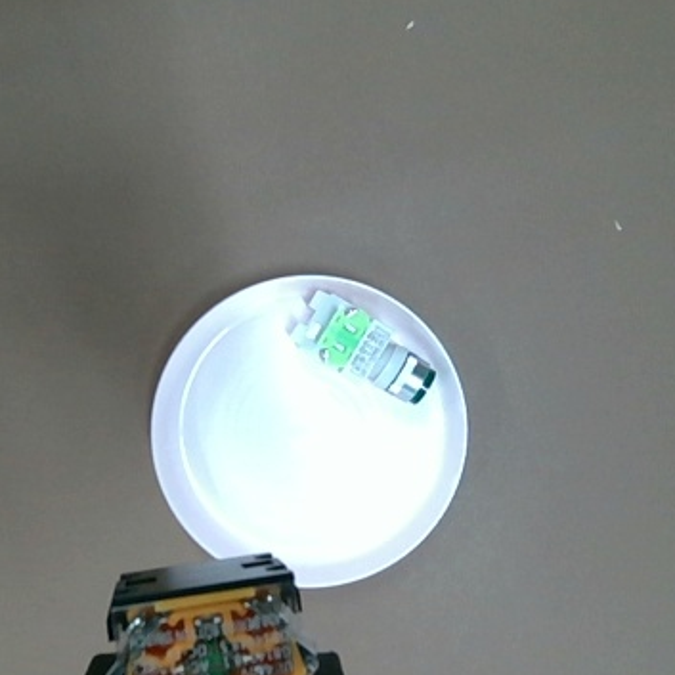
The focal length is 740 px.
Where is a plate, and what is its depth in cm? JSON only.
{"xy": [287, 457], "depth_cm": 44.8}
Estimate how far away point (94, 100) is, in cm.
42.7
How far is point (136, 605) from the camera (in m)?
0.144
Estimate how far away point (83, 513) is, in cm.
45.8
